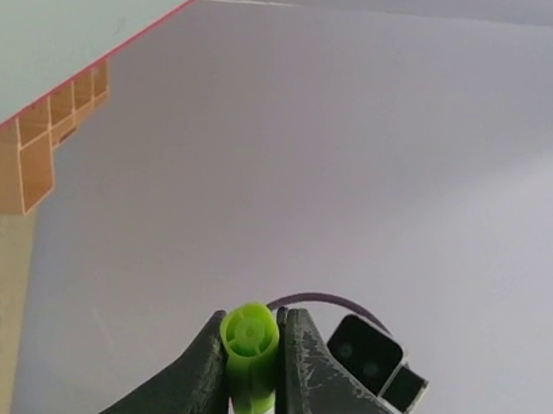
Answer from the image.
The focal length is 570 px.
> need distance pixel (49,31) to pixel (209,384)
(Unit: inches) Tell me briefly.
Straight line: 12.1 inches.
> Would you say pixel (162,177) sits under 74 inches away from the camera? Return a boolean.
True
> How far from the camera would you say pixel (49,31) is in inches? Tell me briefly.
Around 13.5 inches.
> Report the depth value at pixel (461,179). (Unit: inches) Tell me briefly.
I'd say 35.6 inches.
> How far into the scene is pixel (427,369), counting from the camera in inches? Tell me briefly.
About 32.5 inches.
